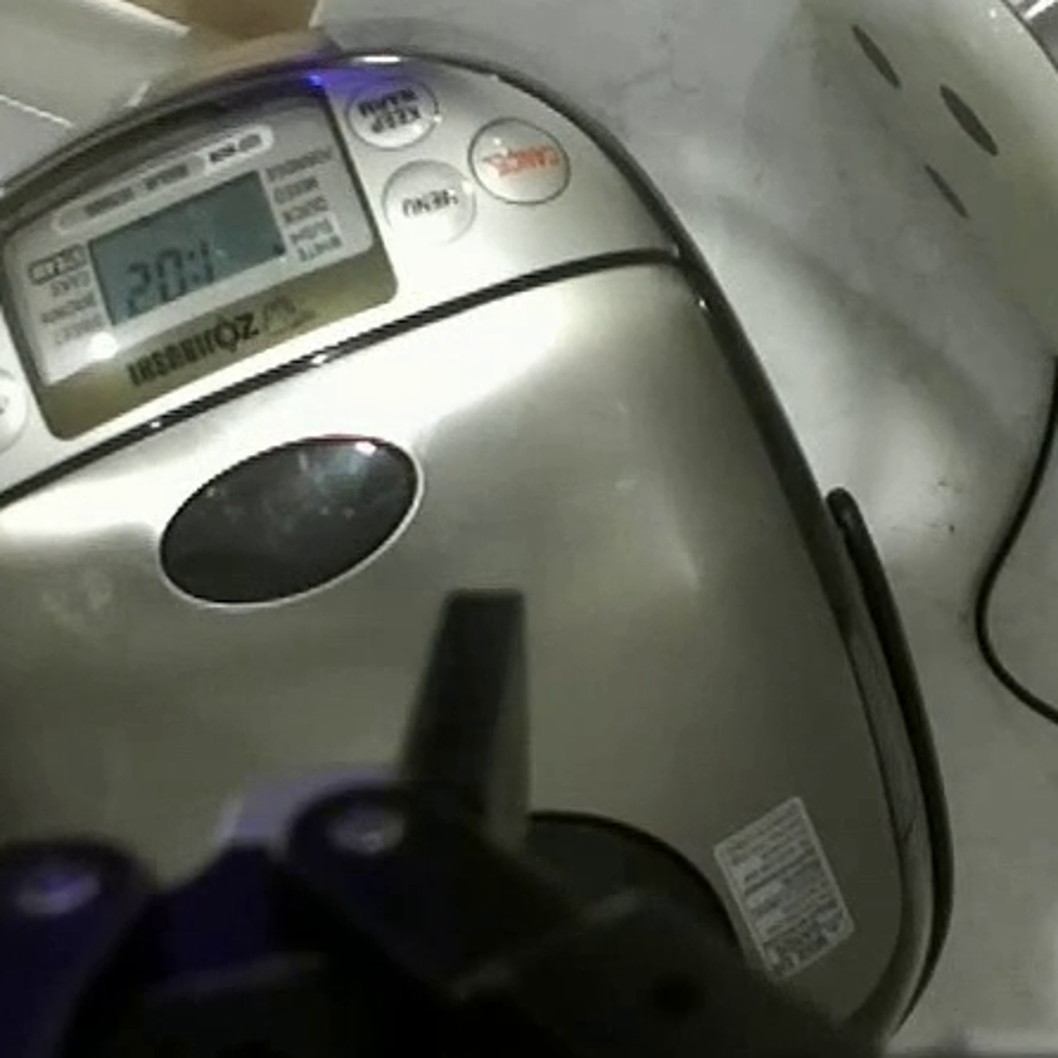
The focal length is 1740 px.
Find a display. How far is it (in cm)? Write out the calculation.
Location: (212, 236)
Opposite edges: (104, 282), (274, 211)
Span in the image = √((274 − 104)² + (282 − 211)²) = 184 px
Real span ≈ 4.2 cm
Depth = focal length × real span ÷ span in the image = 1740 × 4.2 ÷ 184 = 39.7 cm
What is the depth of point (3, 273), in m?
0.40
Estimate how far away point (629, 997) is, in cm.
9.1
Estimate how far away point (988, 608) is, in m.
0.66
